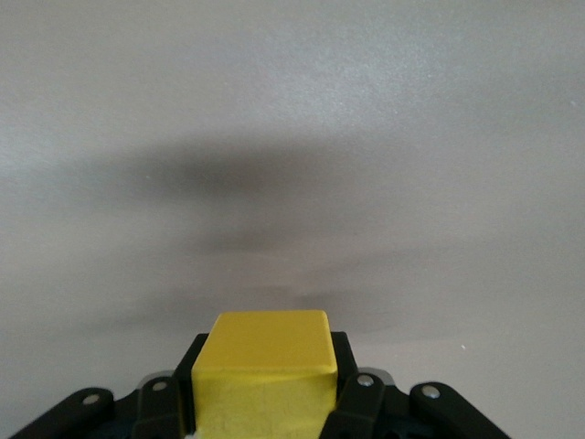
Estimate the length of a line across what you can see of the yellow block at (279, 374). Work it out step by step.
Real size ≈ 4.9 cm
Opposite edges: (191, 374), (337, 374)
Size in pixels = 337 - 191 = 146 px
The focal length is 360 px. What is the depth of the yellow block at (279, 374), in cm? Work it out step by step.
Distance = focal length · real size / size in pixels = 360 · 4.9 / 146 = 12.1 cm
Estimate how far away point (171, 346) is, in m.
0.21
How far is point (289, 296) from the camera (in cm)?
20.7
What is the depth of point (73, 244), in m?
0.20
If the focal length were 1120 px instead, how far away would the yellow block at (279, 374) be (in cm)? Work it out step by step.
Distance = focal length · real size / size in pixels = 1120 · 4.9 / 146 = 37.6 cm
